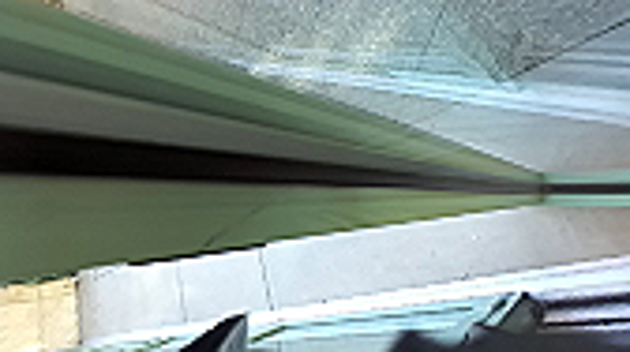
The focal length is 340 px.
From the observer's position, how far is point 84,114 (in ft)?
0.379

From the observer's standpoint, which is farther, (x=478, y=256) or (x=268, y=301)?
(x=268, y=301)

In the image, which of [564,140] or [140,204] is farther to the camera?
[564,140]

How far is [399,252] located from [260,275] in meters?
0.689

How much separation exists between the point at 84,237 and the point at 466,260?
43.13 inches

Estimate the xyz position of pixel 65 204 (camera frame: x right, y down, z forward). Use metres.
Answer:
(-0.081, 0.009, 0.110)

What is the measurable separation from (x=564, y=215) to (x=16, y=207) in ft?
3.648

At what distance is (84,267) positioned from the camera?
11.7 cm

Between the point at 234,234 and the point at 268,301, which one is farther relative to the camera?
the point at 268,301

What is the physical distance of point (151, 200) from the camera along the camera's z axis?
131 mm

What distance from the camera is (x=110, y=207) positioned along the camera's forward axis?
0.393 ft

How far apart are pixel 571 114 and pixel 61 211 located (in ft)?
3.587

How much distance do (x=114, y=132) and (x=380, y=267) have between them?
1.177 m

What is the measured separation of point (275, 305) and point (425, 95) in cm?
106.3

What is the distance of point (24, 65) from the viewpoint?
117 mm

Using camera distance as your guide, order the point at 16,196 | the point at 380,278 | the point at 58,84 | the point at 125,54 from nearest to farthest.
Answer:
the point at 16,196 → the point at 58,84 → the point at 125,54 → the point at 380,278

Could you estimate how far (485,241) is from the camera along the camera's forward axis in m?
1.013

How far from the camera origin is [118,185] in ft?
0.396

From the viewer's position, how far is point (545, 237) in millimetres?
929

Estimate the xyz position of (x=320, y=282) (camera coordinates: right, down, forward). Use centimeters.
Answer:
(2.5, 42.7, 135.6)

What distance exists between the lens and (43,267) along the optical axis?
10.5cm

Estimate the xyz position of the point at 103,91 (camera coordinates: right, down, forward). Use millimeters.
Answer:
(-82, -33, 131)

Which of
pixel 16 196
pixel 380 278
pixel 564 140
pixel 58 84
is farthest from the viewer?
pixel 380 278
